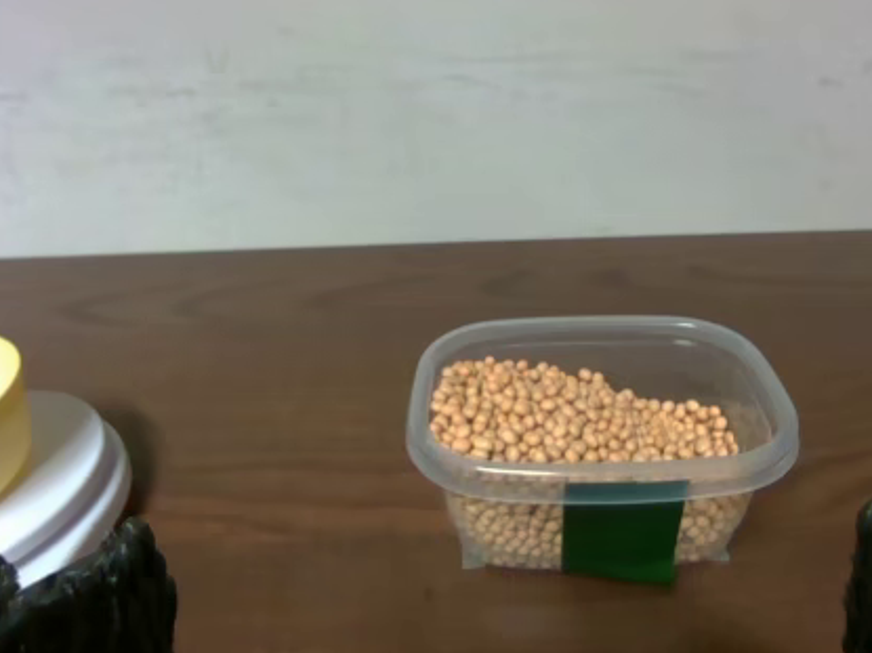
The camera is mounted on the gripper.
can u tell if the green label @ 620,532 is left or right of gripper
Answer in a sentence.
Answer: Aligning the TCP with the green label @ 620,532 requires a shift to the right.
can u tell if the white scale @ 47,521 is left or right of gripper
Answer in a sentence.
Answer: Aligning the TCP with the white scale @ 47,521 requires a shift to the left.
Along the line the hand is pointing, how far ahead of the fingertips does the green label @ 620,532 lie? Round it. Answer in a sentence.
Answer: Measured along the approach axis, the fingertips are short of the green label @ 620,532 by 6 in.
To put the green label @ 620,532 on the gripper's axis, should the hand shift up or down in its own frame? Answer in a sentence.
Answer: For pointing at the green label @ 620,532, the required vertical shift in gripper coordinates is down.
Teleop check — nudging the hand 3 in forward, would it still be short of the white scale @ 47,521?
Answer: yes
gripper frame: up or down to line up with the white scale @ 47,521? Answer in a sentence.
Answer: In gripper coordinates, the vertical direction toward the white scale @ 47,521 is down.
